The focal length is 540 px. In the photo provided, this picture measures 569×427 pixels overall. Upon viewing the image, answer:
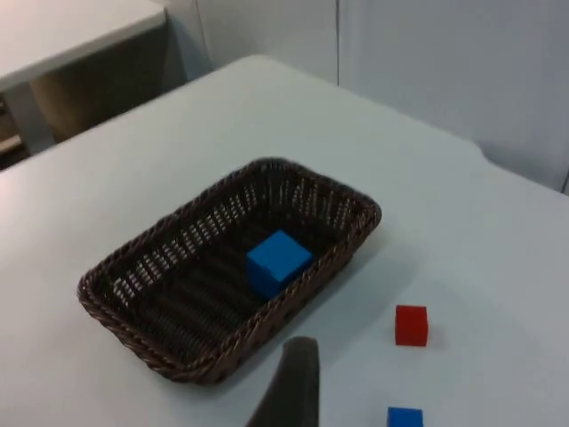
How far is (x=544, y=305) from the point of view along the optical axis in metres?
0.56

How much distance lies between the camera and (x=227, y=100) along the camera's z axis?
3.019 ft

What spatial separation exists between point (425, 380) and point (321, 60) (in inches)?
23.98

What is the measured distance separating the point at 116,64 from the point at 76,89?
5.19 inches

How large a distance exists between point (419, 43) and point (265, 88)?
0.29 m

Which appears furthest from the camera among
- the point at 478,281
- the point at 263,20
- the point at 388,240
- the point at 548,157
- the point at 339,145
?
the point at 263,20

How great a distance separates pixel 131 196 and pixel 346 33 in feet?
1.38

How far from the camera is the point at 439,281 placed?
23.36 inches

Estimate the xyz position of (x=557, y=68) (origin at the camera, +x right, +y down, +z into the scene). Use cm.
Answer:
(32.0, -18.8, 63.8)

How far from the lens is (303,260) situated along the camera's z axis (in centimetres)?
54.2

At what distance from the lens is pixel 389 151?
0.78 m

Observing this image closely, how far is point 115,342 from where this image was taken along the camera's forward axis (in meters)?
0.56

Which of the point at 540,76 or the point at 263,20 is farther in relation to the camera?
the point at 263,20

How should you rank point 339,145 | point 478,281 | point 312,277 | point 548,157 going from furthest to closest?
1. point 339,145
2. point 548,157
3. point 478,281
4. point 312,277

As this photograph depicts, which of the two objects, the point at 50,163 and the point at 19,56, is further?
the point at 19,56

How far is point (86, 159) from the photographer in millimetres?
812

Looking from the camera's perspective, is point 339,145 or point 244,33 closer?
point 339,145

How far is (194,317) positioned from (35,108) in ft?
2.76

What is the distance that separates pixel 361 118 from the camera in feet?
2.79

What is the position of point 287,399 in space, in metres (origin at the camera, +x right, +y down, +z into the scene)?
(0.001, 0.028, 0.089)

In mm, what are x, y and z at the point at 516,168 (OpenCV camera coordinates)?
(321, -83, 753)

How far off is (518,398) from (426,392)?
8.0 cm

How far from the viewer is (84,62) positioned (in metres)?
1.35
